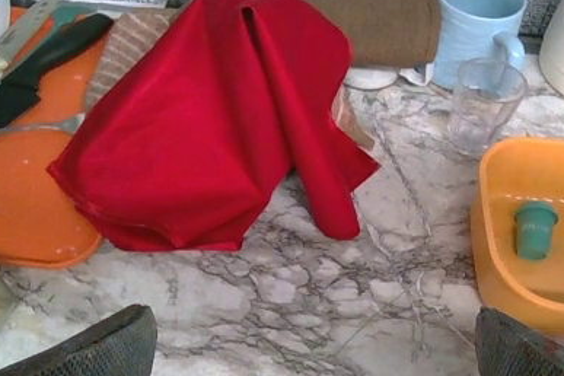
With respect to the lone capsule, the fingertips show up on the left side of the frame.
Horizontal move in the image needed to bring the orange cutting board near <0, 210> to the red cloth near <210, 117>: right.
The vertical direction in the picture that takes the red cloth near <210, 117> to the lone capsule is down.
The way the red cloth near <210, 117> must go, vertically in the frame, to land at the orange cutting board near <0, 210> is down.
